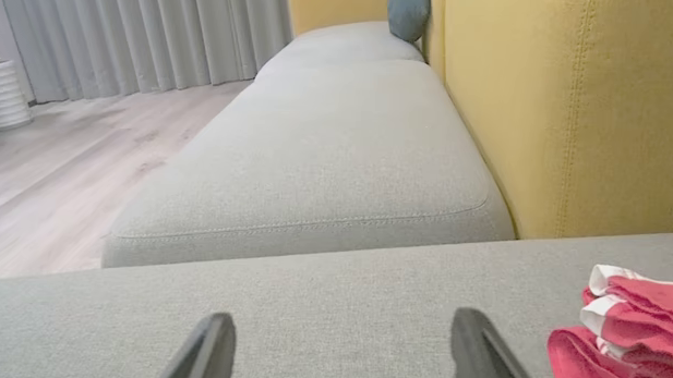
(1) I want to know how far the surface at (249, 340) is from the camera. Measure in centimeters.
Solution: Estimated at 36.8 cm.
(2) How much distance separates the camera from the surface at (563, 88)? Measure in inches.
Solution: 22.7 in, roughly.
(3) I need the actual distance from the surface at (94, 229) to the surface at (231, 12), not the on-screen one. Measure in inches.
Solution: Close to 98.1 in.
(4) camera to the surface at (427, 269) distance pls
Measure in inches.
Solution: 17.7 in or so.
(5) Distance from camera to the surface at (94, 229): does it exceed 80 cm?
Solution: yes
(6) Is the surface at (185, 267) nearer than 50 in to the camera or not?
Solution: yes
